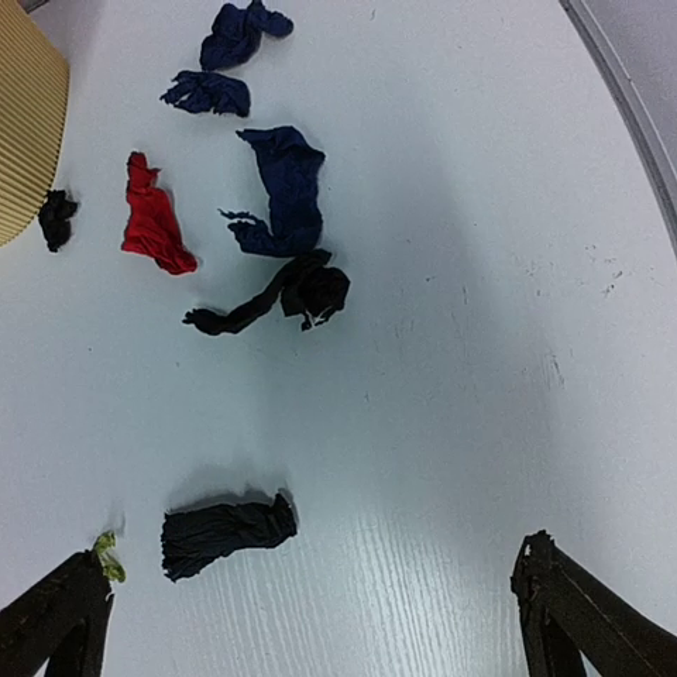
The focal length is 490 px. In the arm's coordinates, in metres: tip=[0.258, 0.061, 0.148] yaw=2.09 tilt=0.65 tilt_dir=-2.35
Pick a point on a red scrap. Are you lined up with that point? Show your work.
Red scrap: at (153, 229)
Going straight down, the gripper lands at: (373, 486)
Offset right in the picture: about -0.124 m
Offset up in the picture: about 0.148 m
Picture right, in the arm's axes = (cos(yaw), sin(yaw)) = (cos(2.09), sin(2.09)) = (-0.496, 0.868)
Picture up, in the arm's axes = (-sin(yaw), cos(yaw)) = (-0.868, -0.496)
Move = offset right * picture right + offset up * picture up = -0.124 * (-0.496, 0.868) + 0.148 * (-0.868, -0.496) = (-0.067, -0.181) m
Goal = tip + move = (0.258, 0.061) + (-0.067, -0.181) = (0.191, -0.120) m
Length of the move = sqrt((-0.067)^2 + (-0.181)^2) = 0.193 m
Lined up (within 0.02 m)? 0.193 >= 0.02, so no
